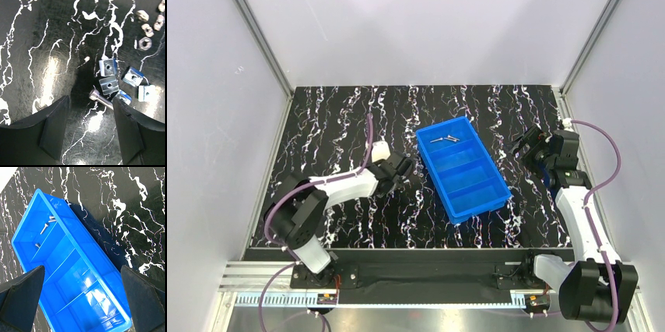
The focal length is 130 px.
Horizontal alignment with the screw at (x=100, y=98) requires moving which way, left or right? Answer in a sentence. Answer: To bring the tool in line with the screw at (x=100, y=98), nudge it right.
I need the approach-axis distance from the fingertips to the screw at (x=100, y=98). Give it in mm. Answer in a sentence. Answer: In the gripper's forward direction, the gap from the tips to the screw at (x=100, y=98) measures 10 mm.
